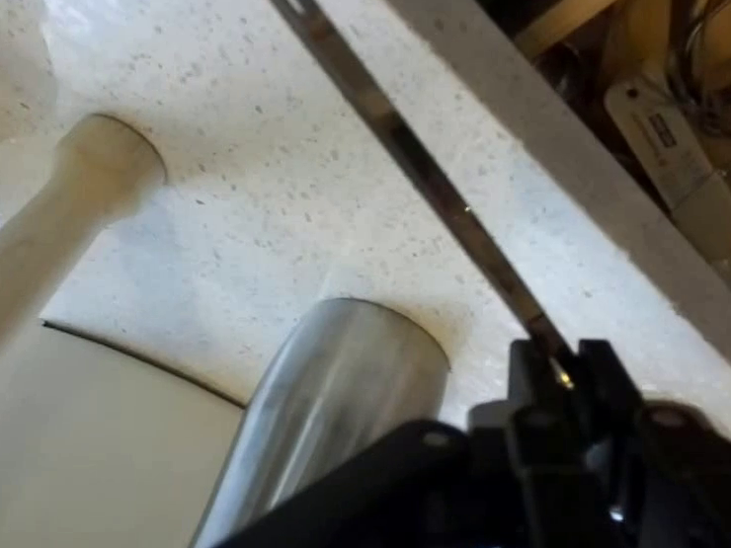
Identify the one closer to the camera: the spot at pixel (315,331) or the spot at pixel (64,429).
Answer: The spot at pixel (315,331)
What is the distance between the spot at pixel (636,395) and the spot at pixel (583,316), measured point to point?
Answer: 15.2 centimetres
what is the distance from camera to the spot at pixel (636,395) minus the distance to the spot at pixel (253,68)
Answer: -12.0 centimetres
